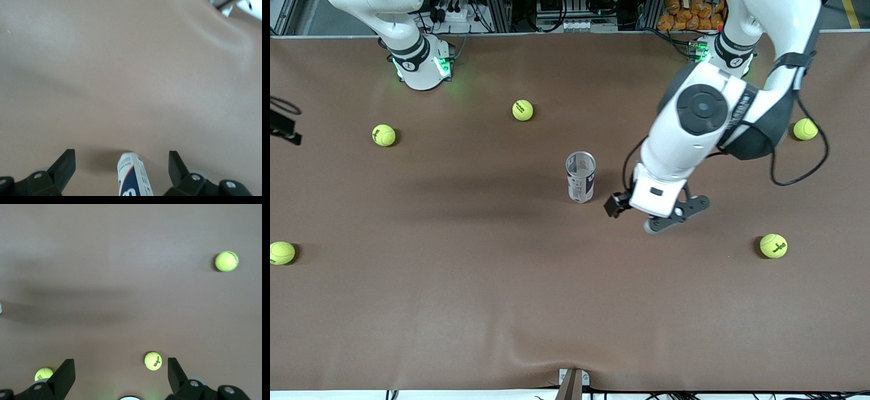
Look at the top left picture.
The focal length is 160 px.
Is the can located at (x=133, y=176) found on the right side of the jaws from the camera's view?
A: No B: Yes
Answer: B
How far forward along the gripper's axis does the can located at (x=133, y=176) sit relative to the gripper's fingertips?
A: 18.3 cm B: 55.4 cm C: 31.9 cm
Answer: A
